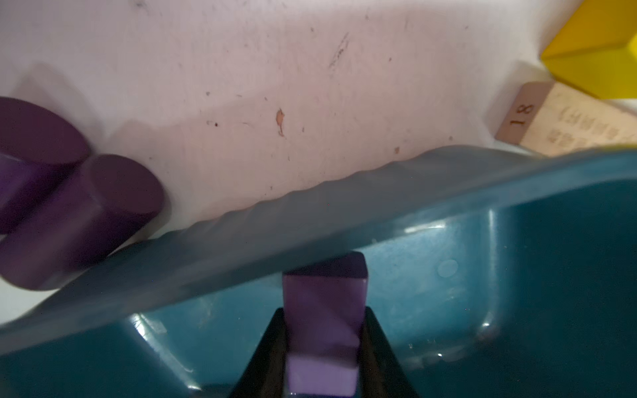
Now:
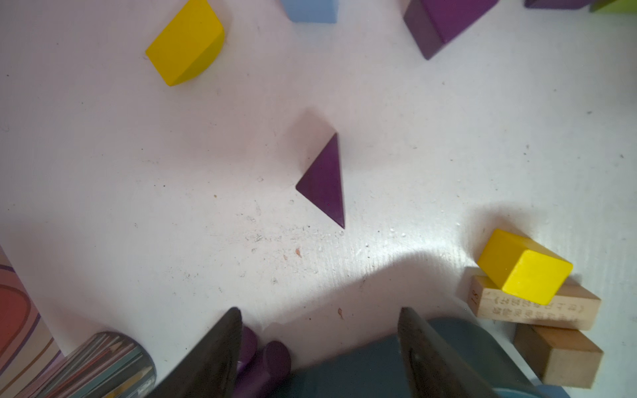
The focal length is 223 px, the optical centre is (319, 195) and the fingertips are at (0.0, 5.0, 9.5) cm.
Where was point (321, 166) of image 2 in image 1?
out of view
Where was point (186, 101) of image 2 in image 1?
out of view
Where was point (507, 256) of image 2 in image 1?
out of view
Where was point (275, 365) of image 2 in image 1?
[120, 191]
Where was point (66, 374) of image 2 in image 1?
out of view
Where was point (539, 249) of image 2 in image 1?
out of view
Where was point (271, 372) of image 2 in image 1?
[105, 202]
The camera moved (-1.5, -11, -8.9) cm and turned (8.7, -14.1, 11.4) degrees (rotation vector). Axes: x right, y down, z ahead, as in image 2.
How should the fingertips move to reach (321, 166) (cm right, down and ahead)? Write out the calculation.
Same point in image 1: out of view, so can't triangulate
Depth ≈ 13.6 cm
Right of the camera ≈ 0.1 cm
Down from the camera ≈ -1.6 cm
From the fingertips = (right, down, depth) - fingertips = (0.1, -1.6, 13.6) - (0.0, 5.0, 9.5) = (0.1, -6.6, 4.1) cm
If I closed now, would that point be between the fingertips? no
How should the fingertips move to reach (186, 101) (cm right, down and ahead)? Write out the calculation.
Same point in image 1: out of view, so can't triangulate
Depth ≈ 16.6 cm
Right of the camera ≈ -10.0 cm
Down from the camera ≈ -6.5 cm
From the fingertips = (right, down, depth) - fingertips = (-10.0, -6.5, 16.6) - (0.0, 5.0, 9.5) = (-10.0, -11.5, 7.1) cm
If I closed now, would that point be between the fingertips? no
